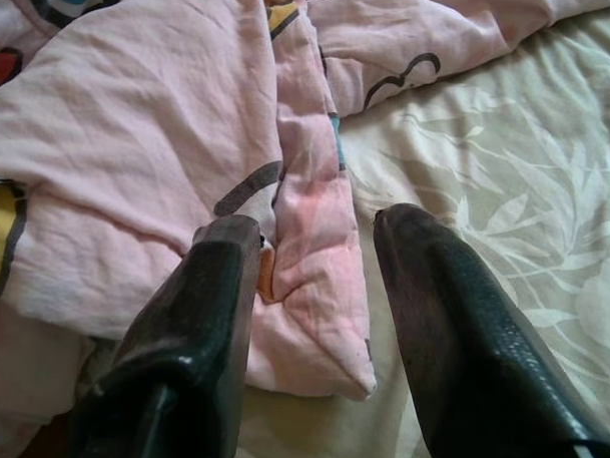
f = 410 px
Camera distance of pixel x=206, y=156? Answer: Roughly 19.0 centimeters
Camera distance of pixel x=110, y=97? Answer: Roughly 17.9 centimeters
Camera distance of pixel x=573, y=52? Answer: Roughly 30.5 centimeters
Camera distance of pixel x=322, y=78? Answer: Roughly 22.5 centimeters
Camera distance of pixel x=285, y=253? Answer: Roughly 19.0 centimeters
Camera distance of pixel x=609, y=393? Answer: Roughly 17.9 centimeters
what depth is pixel x=589, y=181 at Answer: Roughly 24.5 centimeters
